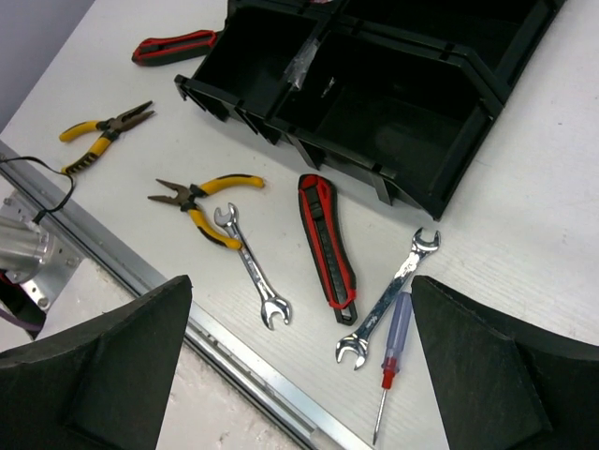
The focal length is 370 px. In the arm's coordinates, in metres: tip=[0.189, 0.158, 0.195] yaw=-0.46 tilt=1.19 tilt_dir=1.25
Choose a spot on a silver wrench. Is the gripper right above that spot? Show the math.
Silver wrench: pixel (354, 342)
Going straight down, the gripper lands at: (375, 320)
Error right in the image ≈ -0.021 m
Error up in the image ≈ -0.018 m
Image right, in the arm's axes = (cos(yaw), sin(yaw)) = (cos(-0.46), sin(-0.46)) = (0.896, -0.444)
Image up, in the arm's axes = (-sin(yaw), cos(yaw)) = (0.444, 0.896)
Move = error right · image right + error up · image up = -0.021 · (0.896, -0.444) + (-0.018) · (0.444, 0.896) = (-0.027, -0.007) m
Goal = tip + move = (0.189, 0.158) + (-0.027, -0.007) = (0.162, 0.151) m
Length of the move = √((-0.027)² + (-0.007)²) = 0.028 m
Lined up (within 0.02 m)? 0.028 ≥ 0.02, so no
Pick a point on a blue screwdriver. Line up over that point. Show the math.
Blue screwdriver: pixel (398, 330)
Going straight down, the gripper lands at: (375, 320)
Error right in the image ≈ 0.019 m
Error up in the image ≈ -0.009 m
Image right, in the arm's axes = (cos(yaw), sin(yaw)) = (cos(-0.46), sin(-0.46)) = (0.896, -0.444)
Image up, in the arm's axes = (-sin(yaw), cos(yaw)) = (0.444, 0.896)
Move = error right · image right + error up · image up = 0.019 · (0.896, -0.444) + (-0.009) · (0.444, 0.896) = (0.013, -0.017) m
Goal = tip + move = (0.189, 0.158) + (0.013, -0.017) = (0.202, 0.141) m
Length of the move = √(0.013² + (-0.017)²) = 0.021 m
Lined up before the move (within 0.02 m)? 0.021 ≥ 0.02, so no
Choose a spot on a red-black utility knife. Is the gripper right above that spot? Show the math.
Red-black utility knife: pixel (316, 191)
Going straight down, the gripper lands at: (375, 320)
Error right in the image ≈ -0.049 m
Error up in the image ≈ 0.128 m
Image right, in the arm's axes = (cos(yaw), sin(yaw)) = (cos(-0.46), sin(-0.46)) = (0.896, -0.444)
Image up, in the arm's axes = (-sin(yaw), cos(yaw)) = (0.444, 0.896)
Move = error right · image right + error up · image up = -0.049 · (0.896, -0.444) + 0.128 · (0.444, 0.896) = (0.013, 0.136) m
Goal = tip + move = (0.189, 0.158) + (0.013, 0.136) = (0.202, 0.294) m
Length of the move = √(0.013² + 0.136²) = 0.137 m
Lined up (within 0.02 m)? 0.137 ≥ 0.02, so no
